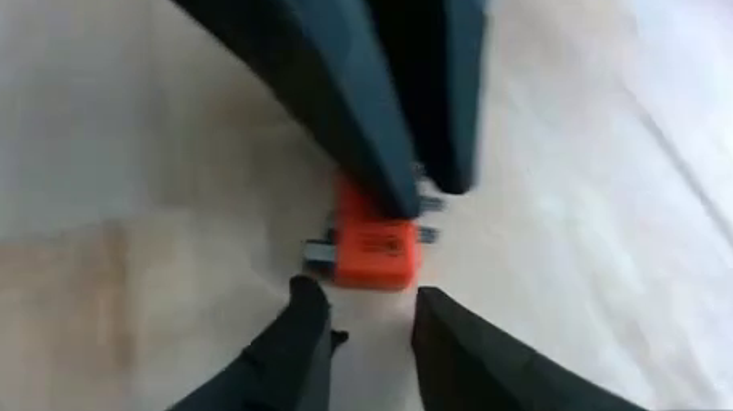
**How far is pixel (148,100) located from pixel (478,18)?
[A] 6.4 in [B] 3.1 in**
B

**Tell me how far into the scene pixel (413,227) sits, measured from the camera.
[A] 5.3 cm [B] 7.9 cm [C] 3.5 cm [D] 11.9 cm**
D

